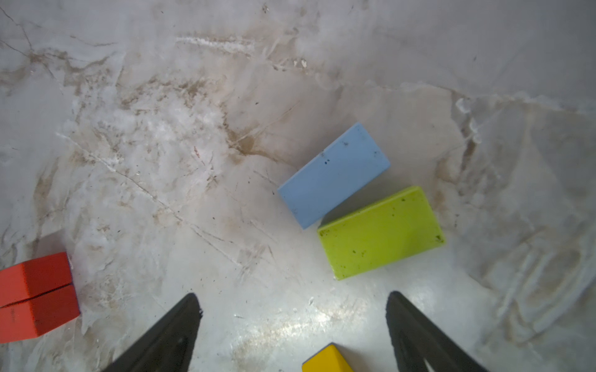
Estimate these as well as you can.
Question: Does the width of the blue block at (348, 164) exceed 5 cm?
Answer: No.

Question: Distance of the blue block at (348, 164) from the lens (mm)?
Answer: It's roughly 117 mm from the lens.

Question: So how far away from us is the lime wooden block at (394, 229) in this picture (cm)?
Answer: Approximately 11.1 cm.

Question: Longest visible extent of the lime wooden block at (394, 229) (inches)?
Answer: Around 2.3 in, longest side.

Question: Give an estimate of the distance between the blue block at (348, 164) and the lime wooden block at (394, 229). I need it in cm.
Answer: Looks like 4.0 cm.

